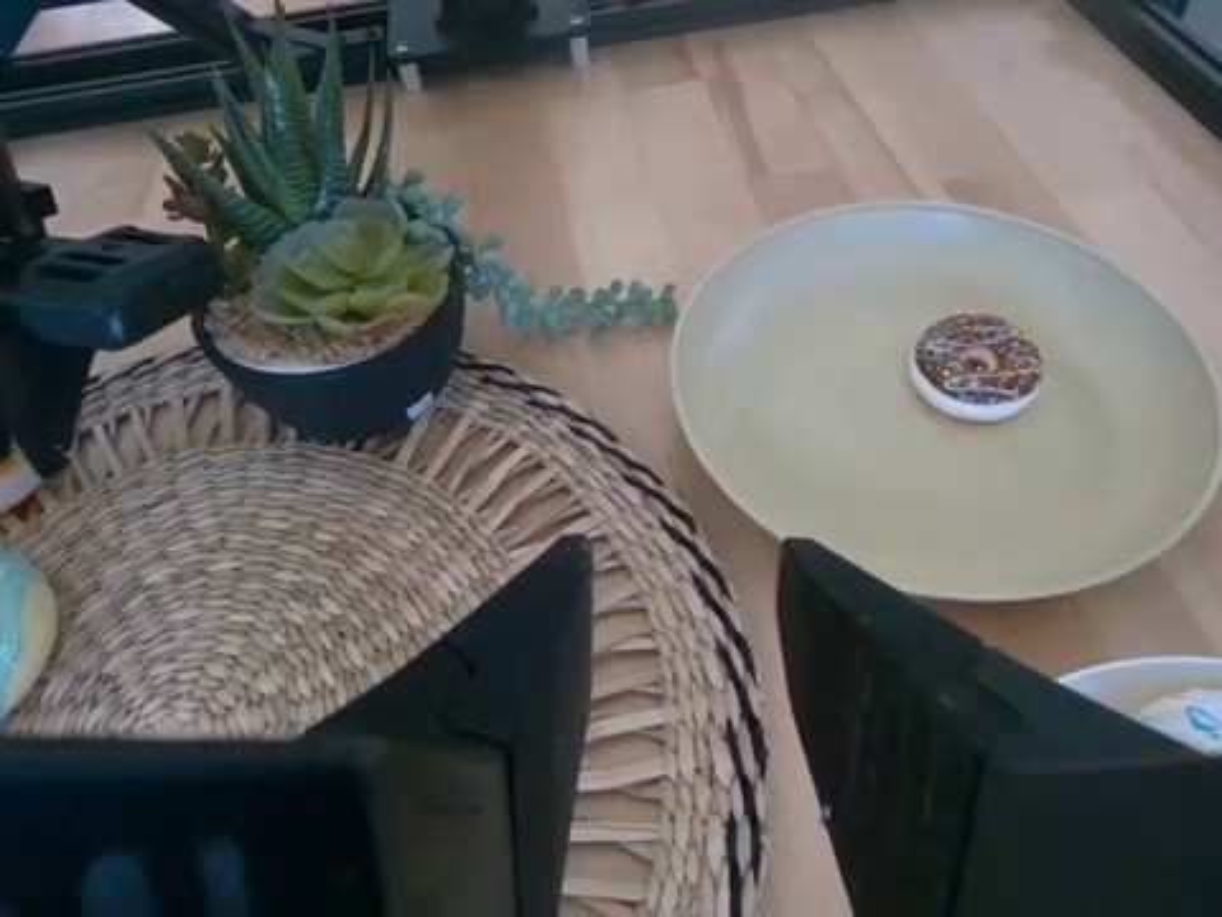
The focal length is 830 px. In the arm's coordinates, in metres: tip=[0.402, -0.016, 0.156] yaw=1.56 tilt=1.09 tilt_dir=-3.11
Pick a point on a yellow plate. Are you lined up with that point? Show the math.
Yellow plate: at (1022, 508)
Where the gripper would land if it went straight down: (696, 899)
Gap right in the image ≈ 0.124 m
Gap up in the image ≈ 0.120 m
Image right, in the arm's axes = (cos(yaw), sin(yaw)) = (cos(1.56), sin(1.56)) = (0.011, 1.000)
Image up, in the arm's axes = (-sin(yaw), cos(yaw)) = (-1.000, 0.011)
Move = gap right * image right + gap up * image up = 0.124 * (0.011, 1.000) + 0.120 * (-1.000, 0.011) = (-0.119, 0.125) m
Goal = tip + move = (0.402, -0.016) + (-0.119, 0.125) = (0.283, 0.109) m
Distance to move = sqrt((-0.119)^2 + 0.125^2) = 0.173 m
Lined up (within 0.02 m)? 0.173 >= 0.02, so no
